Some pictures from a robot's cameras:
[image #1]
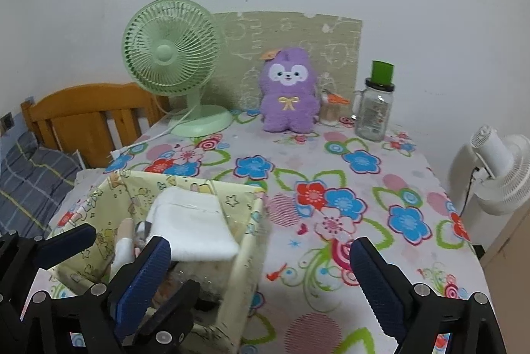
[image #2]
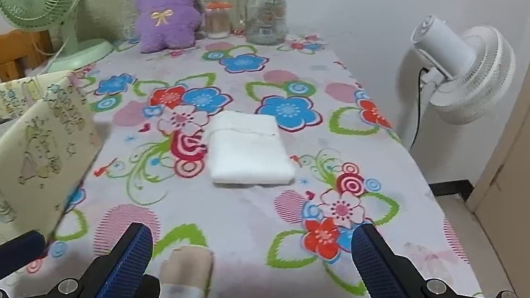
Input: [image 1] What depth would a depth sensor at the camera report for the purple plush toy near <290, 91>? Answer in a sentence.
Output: The purple plush toy near <290, 91> appears at a camera distance of 0.52 m.
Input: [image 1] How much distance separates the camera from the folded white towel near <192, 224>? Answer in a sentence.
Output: The z-distance from the camera to the folded white towel near <192, 224> is 0.19 m.
